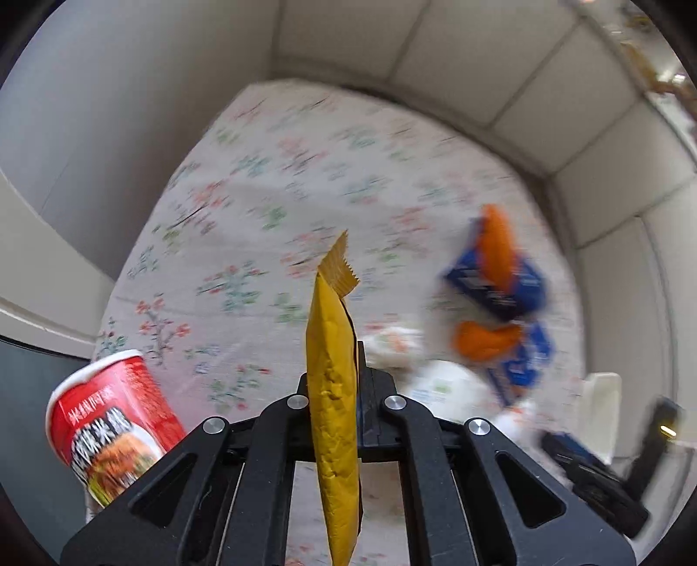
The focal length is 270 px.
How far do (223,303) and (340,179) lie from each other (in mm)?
172

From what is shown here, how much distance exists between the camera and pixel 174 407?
0.549 ft

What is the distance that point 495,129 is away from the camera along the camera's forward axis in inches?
30.52

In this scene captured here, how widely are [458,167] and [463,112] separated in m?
0.65

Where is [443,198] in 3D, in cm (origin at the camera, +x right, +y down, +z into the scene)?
(11.7, -10.7, 30.5)

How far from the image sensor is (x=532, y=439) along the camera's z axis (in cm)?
24.3

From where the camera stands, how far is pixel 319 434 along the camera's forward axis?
0.06 m

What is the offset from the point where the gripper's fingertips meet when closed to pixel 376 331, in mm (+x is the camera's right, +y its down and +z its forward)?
(25, 6, 107)

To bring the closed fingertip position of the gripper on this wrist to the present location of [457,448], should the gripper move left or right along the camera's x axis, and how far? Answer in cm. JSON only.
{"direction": "right", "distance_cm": 3.3}

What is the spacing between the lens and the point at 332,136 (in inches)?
11.46

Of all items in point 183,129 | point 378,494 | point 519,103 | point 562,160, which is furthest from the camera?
point 562,160

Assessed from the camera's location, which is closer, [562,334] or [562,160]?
[562,334]

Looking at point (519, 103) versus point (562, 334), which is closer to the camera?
point (562, 334)

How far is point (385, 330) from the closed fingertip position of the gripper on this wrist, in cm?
11.0

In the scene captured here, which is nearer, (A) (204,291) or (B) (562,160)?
(A) (204,291)

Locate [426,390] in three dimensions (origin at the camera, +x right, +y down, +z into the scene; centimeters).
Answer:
(6.5, 8.9, 20.8)

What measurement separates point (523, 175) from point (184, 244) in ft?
3.94

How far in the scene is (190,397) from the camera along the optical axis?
17.5cm

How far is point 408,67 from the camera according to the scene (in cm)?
63.0

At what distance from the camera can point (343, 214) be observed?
261mm

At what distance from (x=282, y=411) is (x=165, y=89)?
46.0 centimetres

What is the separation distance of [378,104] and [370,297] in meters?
0.29

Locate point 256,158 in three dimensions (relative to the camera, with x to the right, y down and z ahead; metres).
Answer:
(-0.100, -0.139, 0.258)

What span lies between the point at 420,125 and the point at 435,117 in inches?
24.87

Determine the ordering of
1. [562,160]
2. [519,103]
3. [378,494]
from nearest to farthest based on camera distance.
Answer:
[378,494] → [519,103] → [562,160]

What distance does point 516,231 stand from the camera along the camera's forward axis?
34.5cm

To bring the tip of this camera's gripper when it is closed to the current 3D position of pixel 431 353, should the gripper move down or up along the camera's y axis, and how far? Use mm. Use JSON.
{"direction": "down", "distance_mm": 31}
